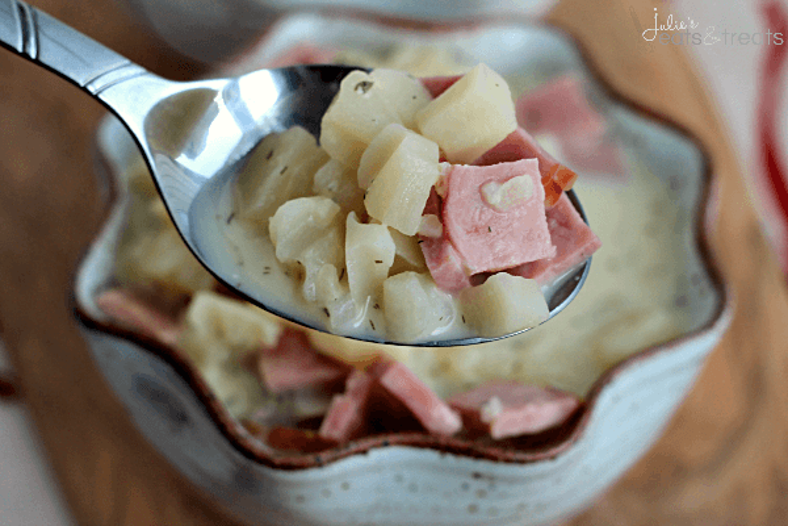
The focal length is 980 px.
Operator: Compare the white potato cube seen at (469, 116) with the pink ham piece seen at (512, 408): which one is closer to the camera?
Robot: The white potato cube
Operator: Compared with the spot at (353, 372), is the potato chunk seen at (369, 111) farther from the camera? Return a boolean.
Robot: False
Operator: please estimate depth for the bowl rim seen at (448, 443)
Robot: About 17.5 cm
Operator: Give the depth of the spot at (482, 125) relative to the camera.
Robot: About 15.6 cm
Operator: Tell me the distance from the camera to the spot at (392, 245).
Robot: About 15.3 cm
